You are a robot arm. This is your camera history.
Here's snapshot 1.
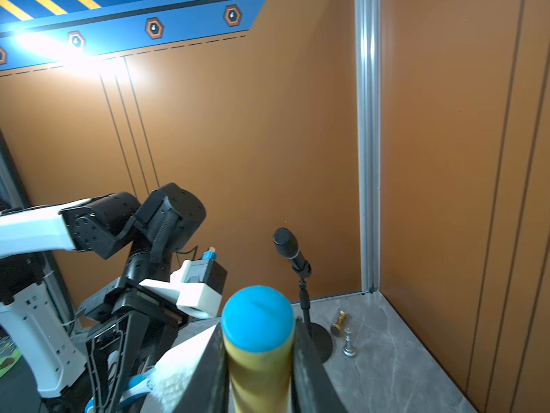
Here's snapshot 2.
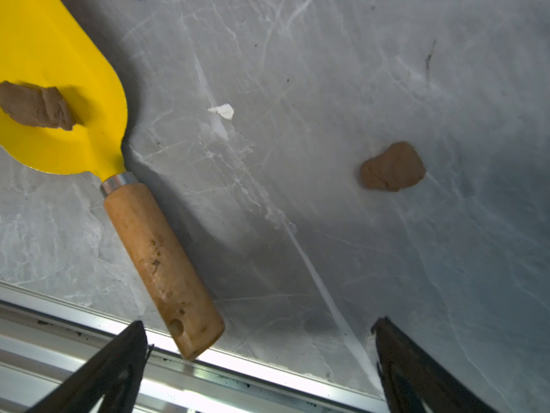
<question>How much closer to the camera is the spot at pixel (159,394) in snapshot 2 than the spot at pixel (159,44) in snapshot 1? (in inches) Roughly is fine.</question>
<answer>17</answer>
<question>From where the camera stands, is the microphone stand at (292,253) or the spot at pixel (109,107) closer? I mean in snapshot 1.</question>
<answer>microphone stand at (292,253)</answer>
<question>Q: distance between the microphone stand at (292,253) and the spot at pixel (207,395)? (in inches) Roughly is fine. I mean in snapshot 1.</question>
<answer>17</answer>
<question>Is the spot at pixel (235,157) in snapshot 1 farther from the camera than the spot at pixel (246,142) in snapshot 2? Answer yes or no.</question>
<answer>yes</answer>
